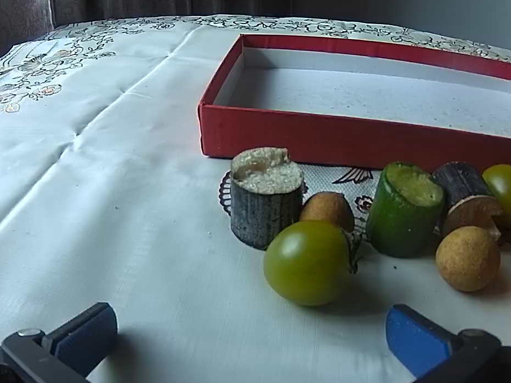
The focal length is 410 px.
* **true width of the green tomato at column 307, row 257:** 0.032 metres
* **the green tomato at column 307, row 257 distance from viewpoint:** 0.146 metres
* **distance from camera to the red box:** 0.314 metres
